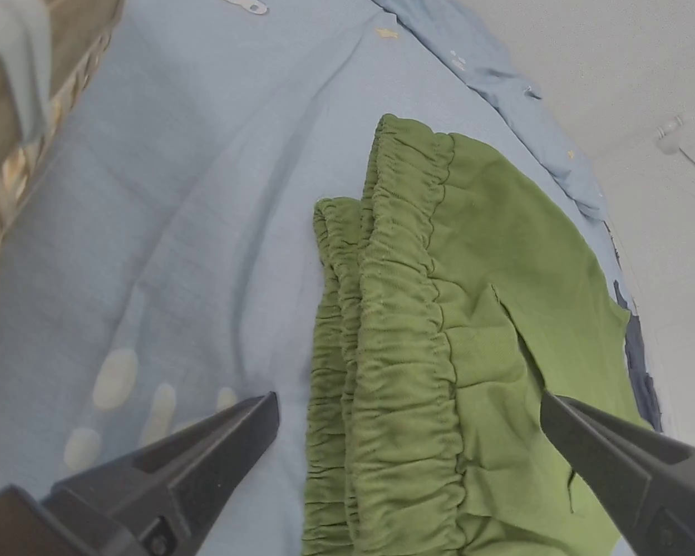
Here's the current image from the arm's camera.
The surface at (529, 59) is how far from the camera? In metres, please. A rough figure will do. 1.01 m
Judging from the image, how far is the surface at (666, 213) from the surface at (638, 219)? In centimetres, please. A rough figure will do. 11 cm
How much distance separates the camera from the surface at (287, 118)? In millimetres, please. 132 mm
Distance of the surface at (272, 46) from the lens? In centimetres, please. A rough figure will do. 15 cm
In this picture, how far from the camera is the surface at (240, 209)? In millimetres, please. 102 mm
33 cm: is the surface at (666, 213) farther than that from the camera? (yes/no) yes
